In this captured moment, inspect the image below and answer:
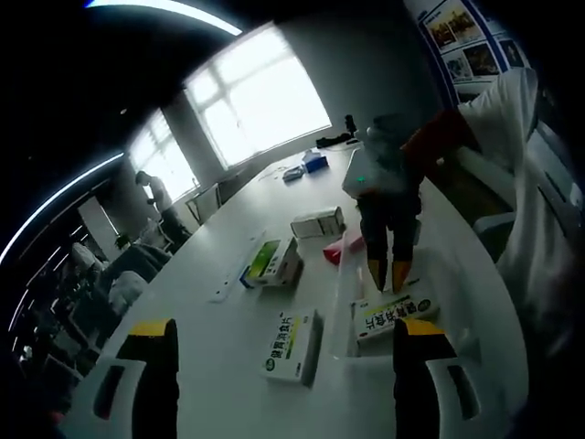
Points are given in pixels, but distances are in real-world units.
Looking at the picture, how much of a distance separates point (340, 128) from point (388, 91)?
82.5 cm

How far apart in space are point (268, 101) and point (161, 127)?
222.7 centimetres

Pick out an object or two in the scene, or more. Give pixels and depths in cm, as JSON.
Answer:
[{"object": "tray box", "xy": [395, 313], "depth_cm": 20.7}]

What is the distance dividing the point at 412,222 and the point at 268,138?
8.816ft

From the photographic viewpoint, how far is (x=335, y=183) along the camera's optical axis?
2.507ft

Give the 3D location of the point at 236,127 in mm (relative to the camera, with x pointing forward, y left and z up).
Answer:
(2490, 782, 1570)

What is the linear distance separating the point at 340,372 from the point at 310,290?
173 mm

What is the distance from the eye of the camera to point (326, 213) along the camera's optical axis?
18.03 inches

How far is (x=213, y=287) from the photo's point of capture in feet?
1.64

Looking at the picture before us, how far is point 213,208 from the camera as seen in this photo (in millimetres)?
1494

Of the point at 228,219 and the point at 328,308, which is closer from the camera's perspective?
the point at 328,308

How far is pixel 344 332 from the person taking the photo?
0.823ft

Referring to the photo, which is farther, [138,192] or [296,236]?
[138,192]

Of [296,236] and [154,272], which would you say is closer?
[296,236]

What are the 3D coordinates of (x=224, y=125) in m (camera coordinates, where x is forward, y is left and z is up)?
(2.512, 0.986, 1.645)

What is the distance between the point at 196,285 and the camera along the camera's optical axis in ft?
1.80

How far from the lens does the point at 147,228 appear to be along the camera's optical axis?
2.64 metres

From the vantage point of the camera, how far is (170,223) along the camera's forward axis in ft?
9.12
